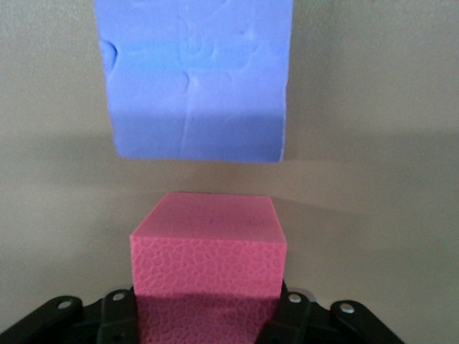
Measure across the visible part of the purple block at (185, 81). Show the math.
Real size: about 6.1 cm
Endpoints: (105, 81), (287, 81)
Size in the image = 287 - 105 = 182 px
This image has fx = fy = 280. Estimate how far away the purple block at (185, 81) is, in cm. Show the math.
Depth = focal length * real size / size in the image = 280 * 6.1 / 182 = 9.4 cm
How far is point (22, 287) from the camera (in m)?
0.19
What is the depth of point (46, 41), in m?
0.14
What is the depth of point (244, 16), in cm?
8.5
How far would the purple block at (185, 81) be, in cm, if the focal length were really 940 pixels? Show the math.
Depth = focal length * real size / size in the image = 940 * 6.1 / 182 = 31.5 cm
